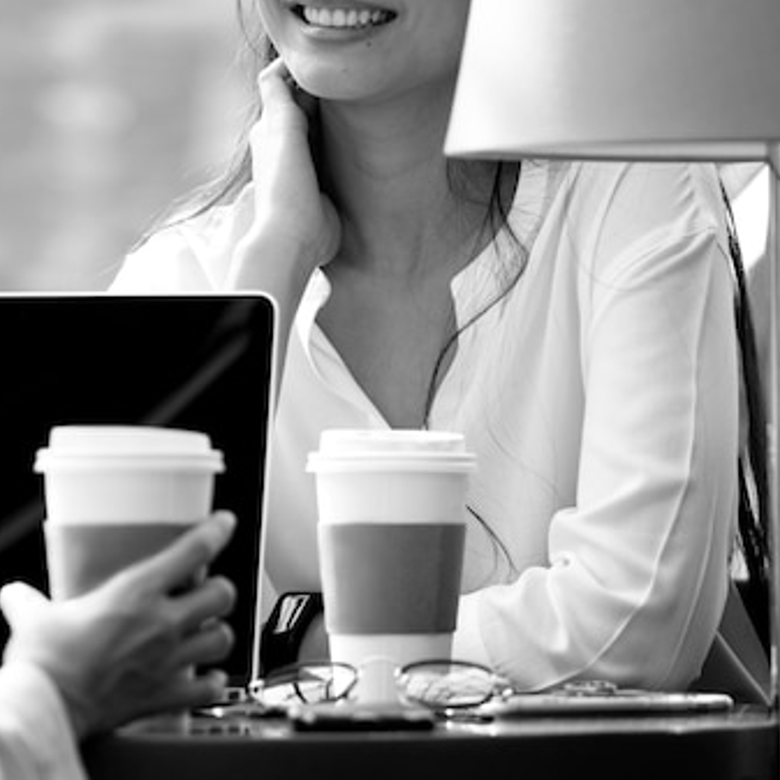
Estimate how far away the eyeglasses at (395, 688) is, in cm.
247.9
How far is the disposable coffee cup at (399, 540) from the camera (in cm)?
249.4
